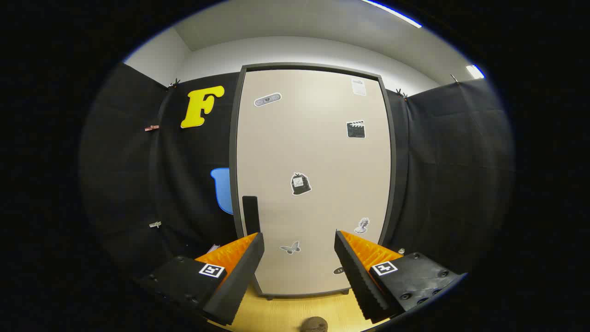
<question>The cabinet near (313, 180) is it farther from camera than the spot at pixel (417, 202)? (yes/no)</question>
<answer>no</answer>
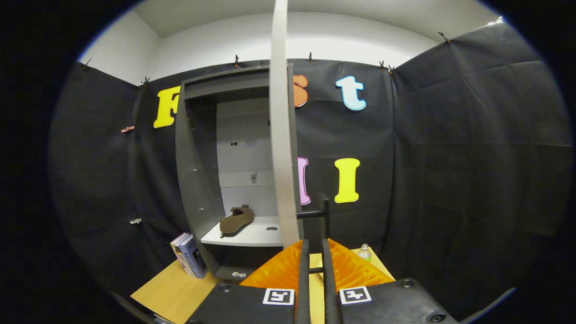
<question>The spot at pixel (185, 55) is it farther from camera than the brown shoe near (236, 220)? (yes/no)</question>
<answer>yes</answer>
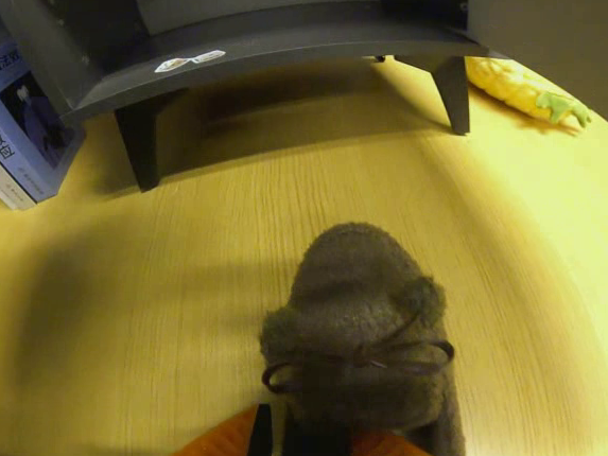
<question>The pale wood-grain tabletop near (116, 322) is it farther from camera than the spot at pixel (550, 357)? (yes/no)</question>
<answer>yes</answer>
